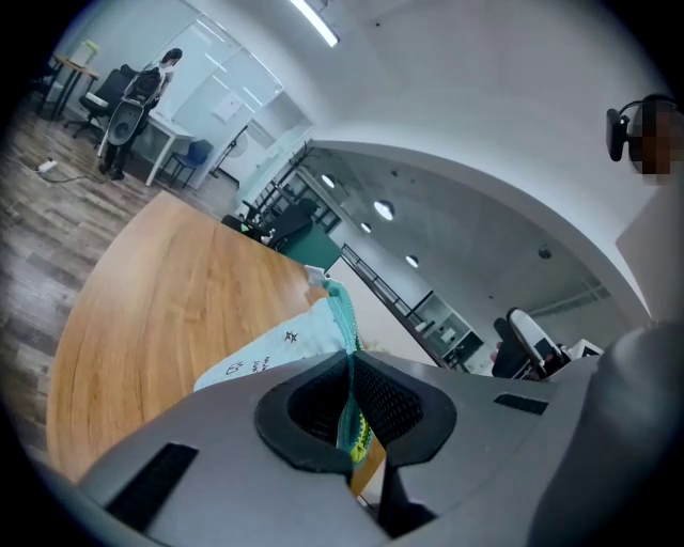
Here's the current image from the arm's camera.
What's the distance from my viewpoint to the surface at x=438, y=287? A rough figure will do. 5836 millimetres
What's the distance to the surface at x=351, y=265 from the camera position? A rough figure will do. 1082 millimetres
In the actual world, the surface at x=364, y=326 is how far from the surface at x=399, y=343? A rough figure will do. 211 millimetres
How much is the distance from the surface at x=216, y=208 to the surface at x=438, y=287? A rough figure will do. 7045 millimetres
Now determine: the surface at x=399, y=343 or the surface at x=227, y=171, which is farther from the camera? The surface at x=227, y=171
